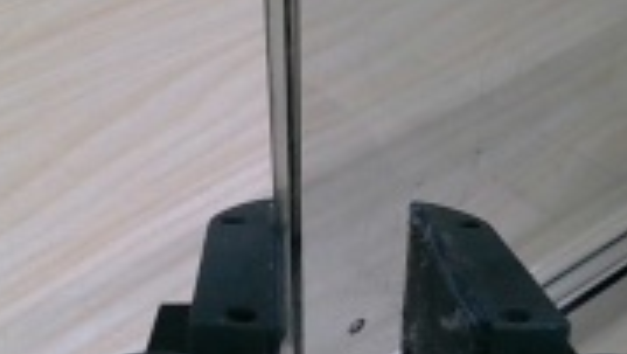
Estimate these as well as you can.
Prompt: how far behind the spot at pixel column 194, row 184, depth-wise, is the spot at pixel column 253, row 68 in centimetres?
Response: 3.7 centimetres

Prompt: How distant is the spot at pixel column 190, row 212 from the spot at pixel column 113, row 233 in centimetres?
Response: 2.2 centimetres

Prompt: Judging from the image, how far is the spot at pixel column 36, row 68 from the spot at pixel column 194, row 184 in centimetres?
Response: 7.7 centimetres

